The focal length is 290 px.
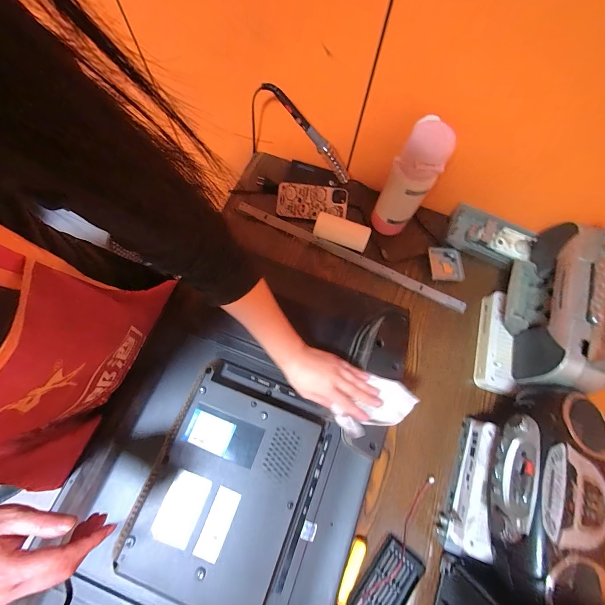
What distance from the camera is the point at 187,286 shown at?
496 mm

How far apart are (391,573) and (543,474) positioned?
25.7 cm

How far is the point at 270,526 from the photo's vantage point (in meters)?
0.383

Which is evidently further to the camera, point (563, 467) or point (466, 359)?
point (466, 359)

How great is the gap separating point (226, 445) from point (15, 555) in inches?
8.60

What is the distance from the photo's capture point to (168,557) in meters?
0.371

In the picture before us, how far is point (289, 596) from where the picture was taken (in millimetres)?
383

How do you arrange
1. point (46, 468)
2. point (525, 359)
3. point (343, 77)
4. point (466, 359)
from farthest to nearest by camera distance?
point (525, 359), point (466, 359), point (343, 77), point (46, 468)

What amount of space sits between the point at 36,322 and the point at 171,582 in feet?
1.245

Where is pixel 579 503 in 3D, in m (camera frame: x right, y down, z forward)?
(0.317, 0.230, 0.327)

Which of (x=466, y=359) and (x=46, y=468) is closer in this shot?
(x=46, y=468)

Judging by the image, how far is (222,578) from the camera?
36.5cm

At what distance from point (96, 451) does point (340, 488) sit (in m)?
0.383

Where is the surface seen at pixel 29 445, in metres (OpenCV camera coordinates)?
(-0.334, 0.175, 0.351)

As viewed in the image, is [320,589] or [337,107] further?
[337,107]

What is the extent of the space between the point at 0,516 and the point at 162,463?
6.86 inches

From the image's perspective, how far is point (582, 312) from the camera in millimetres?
404

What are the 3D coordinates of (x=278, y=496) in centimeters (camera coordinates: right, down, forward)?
(-3.3, 26.7, 39.3)

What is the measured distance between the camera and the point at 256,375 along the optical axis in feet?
1.540

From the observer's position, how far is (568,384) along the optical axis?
40.0 centimetres

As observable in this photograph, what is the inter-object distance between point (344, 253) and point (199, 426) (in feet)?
1.315

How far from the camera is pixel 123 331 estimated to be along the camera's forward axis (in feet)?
1.197

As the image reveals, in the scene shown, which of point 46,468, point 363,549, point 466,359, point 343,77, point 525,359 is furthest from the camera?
point 525,359
